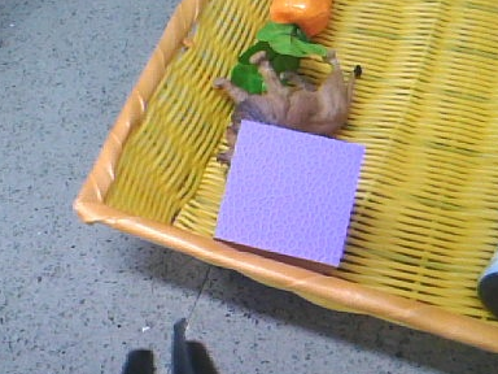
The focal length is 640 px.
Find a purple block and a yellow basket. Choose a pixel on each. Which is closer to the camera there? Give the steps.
Purple block: at (292, 181), depth ≈ 30.2 cm
Yellow basket: at (464, 105), depth ≈ 41.8 cm
Compare the depths: 30.2 < 41.8
Closer: purple block
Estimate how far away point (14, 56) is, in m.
0.47
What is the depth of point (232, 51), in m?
0.43
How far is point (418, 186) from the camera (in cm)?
38.1
